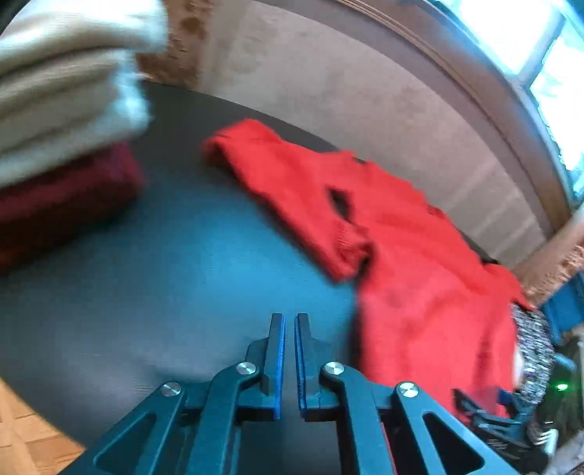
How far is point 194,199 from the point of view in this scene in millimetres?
216

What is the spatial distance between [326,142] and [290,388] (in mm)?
452

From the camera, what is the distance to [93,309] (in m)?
0.114

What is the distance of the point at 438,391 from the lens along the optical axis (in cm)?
16.3

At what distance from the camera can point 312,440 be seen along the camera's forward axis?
117mm

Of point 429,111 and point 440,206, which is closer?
point 429,111

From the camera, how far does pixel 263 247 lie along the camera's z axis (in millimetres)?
213

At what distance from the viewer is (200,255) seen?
18.0 cm

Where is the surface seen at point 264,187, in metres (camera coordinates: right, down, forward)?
(-0.029, -0.053, 0.251)

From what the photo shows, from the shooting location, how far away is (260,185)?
251 millimetres

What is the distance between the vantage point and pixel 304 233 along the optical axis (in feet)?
0.750

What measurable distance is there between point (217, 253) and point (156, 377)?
10.7 cm

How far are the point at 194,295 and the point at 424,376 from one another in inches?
8.35

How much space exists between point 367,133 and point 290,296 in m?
0.467

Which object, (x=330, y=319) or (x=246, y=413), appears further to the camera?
(x=330, y=319)

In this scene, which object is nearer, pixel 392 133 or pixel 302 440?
pixel 302 440

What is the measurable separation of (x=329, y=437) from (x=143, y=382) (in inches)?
4.99

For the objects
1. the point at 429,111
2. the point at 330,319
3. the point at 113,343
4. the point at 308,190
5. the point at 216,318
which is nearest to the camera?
the point at 113,343

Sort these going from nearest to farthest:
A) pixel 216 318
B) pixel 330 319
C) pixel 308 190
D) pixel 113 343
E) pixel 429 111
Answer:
pixel 113 343, pixel 216 318, pixel 330 319, pixel 308 190, pixel 429 111

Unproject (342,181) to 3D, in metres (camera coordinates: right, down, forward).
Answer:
(0.072, -0.081, 0.334)

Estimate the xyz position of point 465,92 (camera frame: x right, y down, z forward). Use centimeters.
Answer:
(40.0, -34.3, 37.5)

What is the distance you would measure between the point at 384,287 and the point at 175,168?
0.252 m

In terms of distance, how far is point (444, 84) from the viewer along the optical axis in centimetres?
38.0
